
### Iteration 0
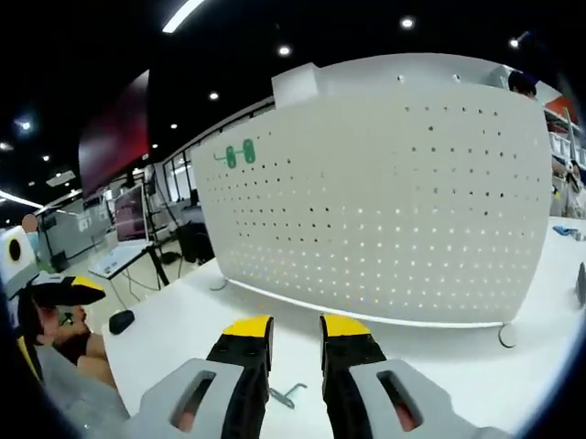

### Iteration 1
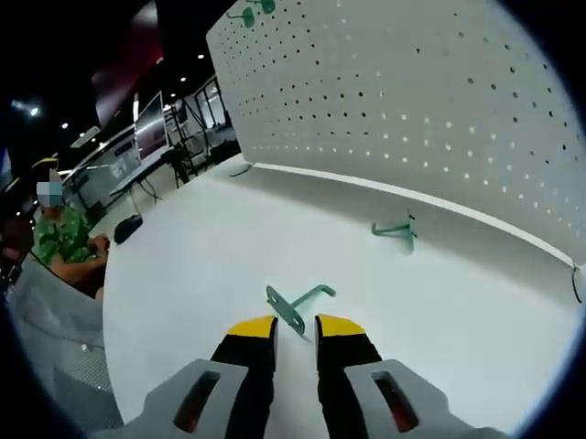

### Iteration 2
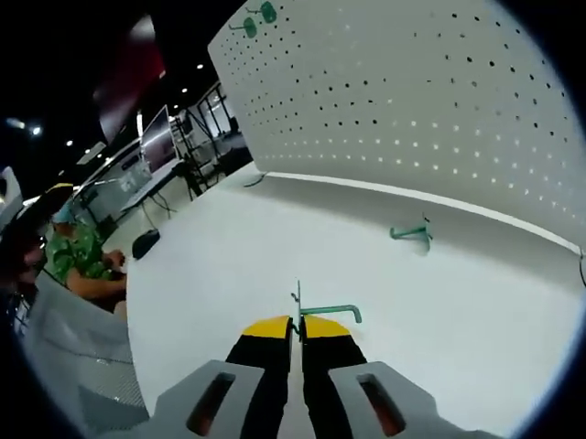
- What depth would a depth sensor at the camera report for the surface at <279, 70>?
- 226 mm
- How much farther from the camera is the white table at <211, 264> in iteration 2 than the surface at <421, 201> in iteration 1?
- 49 mm
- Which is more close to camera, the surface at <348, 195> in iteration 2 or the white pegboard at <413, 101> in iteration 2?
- the white pegboard at <413, 101> in iteration 2
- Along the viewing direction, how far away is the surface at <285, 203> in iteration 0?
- 315 mm
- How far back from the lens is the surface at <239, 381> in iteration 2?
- 46 mm
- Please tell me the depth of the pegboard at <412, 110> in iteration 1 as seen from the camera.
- 148 mm
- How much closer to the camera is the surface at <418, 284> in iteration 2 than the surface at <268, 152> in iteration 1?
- 229 mm
